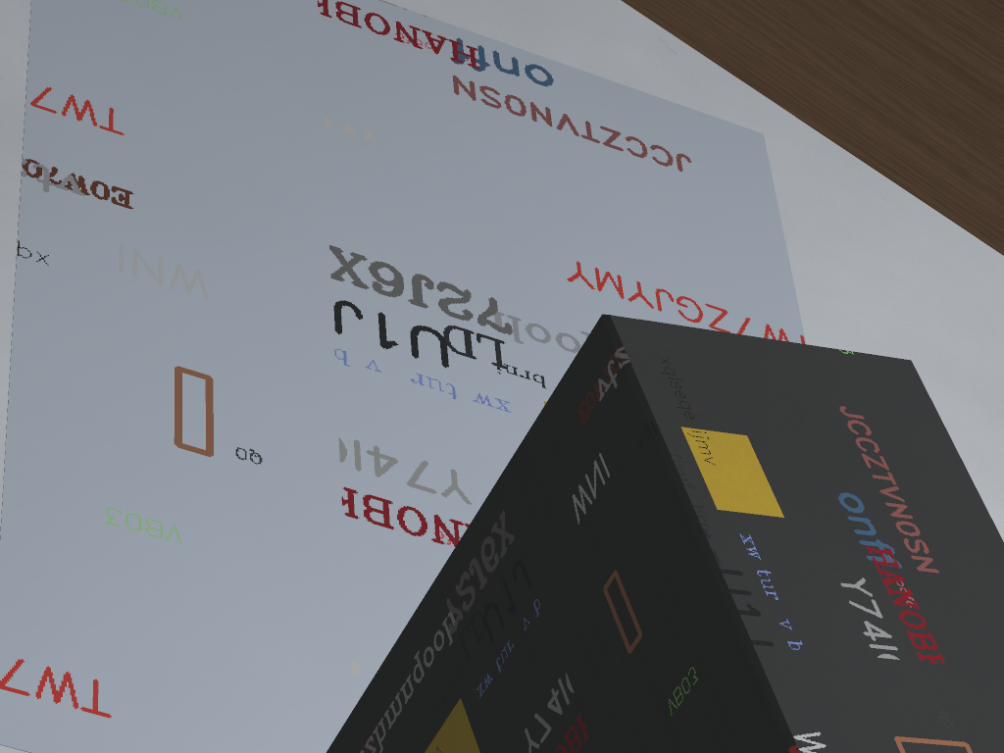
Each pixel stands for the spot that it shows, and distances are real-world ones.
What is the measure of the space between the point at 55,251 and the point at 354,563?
0.10 meters

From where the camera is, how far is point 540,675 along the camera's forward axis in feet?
1.86

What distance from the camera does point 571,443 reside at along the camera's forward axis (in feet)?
1.86

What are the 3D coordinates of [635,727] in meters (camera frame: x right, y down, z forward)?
(0.021, 0.054, 0.541)

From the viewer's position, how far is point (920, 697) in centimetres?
52.7

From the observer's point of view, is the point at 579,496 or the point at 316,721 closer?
the point at 579,496

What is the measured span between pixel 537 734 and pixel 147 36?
13.27 inches

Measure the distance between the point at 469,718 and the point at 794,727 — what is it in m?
0.09

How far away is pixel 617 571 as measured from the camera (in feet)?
1.81

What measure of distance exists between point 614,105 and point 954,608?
40.2cm

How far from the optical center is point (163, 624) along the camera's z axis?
70.9 cm

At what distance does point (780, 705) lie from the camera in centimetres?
51.1

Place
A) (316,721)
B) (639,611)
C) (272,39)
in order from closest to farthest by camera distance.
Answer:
(639,611) → (316,721) → (272,39)

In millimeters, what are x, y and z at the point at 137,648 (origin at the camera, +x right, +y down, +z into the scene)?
(-73, 55, 700)

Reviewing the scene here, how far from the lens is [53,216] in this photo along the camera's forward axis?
0.79 meters

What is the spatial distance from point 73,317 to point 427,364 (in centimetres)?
9.0

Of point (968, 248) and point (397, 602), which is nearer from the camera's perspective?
point (397, 602)

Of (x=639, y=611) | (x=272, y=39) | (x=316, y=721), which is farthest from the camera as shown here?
(x=272, y=39)

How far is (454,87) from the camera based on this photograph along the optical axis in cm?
90.3

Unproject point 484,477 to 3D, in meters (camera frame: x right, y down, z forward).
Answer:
(-0.004, 0.023, 0.790)

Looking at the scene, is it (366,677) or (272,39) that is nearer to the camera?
(366,677)

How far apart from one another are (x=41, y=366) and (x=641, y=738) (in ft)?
0.82

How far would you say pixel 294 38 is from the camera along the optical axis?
886 mm
